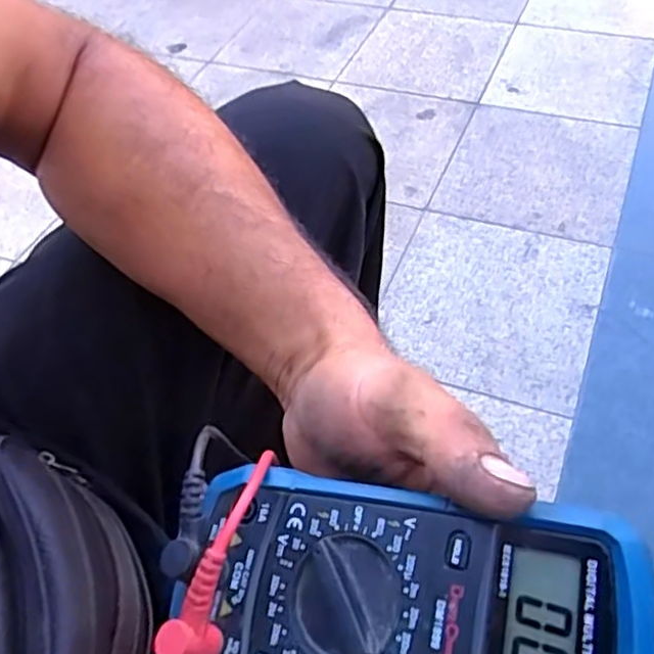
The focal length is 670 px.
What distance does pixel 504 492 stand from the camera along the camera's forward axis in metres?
0.18

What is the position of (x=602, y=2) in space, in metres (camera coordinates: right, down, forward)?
(0.619, -0.732, 1.382)

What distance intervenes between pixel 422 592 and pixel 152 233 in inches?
8.40

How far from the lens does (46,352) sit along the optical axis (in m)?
0.45

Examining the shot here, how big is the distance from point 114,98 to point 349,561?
0.811ft

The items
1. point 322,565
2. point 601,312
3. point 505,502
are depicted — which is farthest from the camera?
point 601,312

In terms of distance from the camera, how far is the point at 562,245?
38.78 inches

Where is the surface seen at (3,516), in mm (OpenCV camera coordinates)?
(-155, 90, 356)

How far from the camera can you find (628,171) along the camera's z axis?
1.07m

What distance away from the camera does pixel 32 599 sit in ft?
1.11

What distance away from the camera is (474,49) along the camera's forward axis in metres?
1.32

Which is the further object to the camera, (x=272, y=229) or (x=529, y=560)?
(x=272, y=229)

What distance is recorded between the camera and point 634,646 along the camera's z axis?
0.552 feet

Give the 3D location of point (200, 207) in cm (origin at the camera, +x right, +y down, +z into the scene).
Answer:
(-5.9, -5.7, 32.0)

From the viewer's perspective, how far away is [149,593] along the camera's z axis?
1.331 feet

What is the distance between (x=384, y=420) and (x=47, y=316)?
0.30 m

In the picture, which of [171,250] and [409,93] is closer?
[171,250]

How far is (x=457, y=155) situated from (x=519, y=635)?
1048 mm

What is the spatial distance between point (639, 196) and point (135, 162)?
0.95 meters

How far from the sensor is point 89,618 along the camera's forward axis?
13.48 inches

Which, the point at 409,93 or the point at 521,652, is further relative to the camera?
the point at 409,93

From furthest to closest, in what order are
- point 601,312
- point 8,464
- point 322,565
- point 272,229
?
point 601,312 > point 8,464 > point 272,229 > point 322,565

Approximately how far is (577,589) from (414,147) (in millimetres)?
1086
